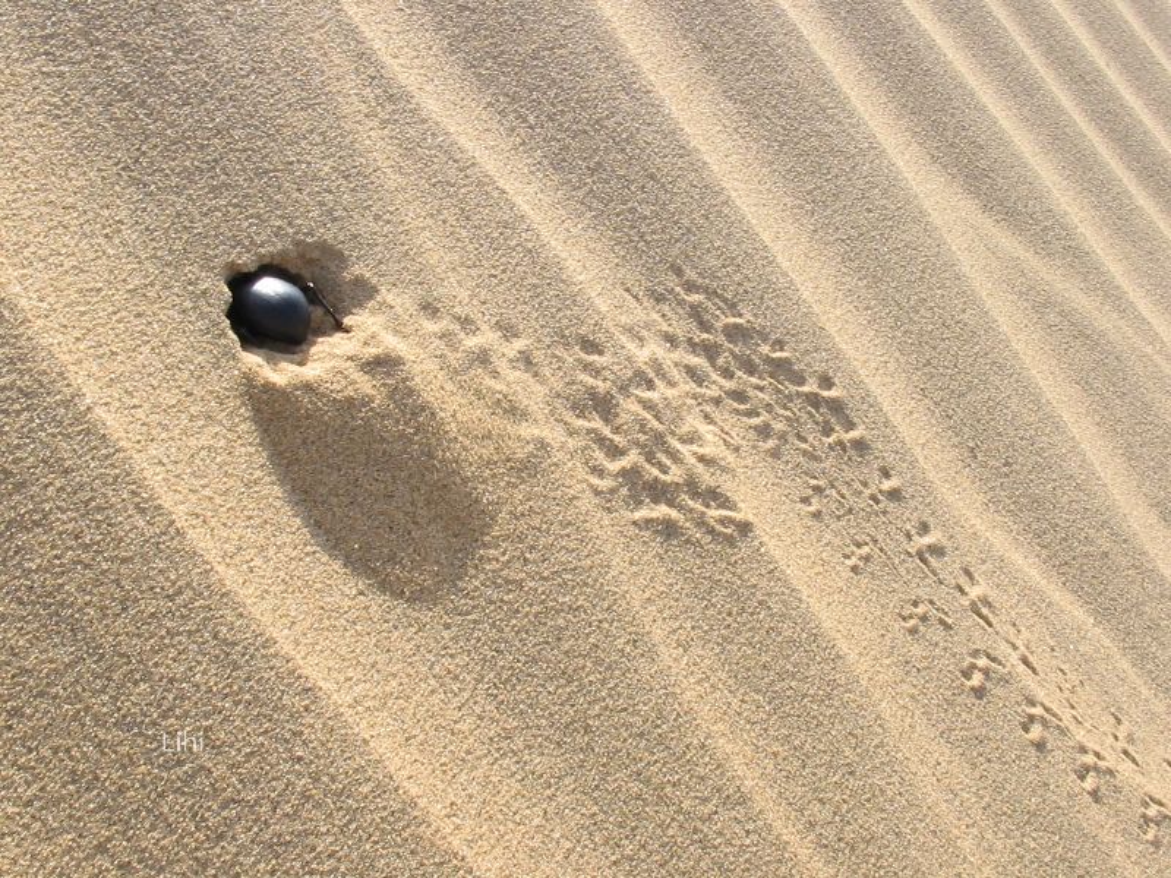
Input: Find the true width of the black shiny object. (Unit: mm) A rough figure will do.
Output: 17 millimeters
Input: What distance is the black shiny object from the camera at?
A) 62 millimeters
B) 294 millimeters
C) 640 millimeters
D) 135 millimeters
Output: B
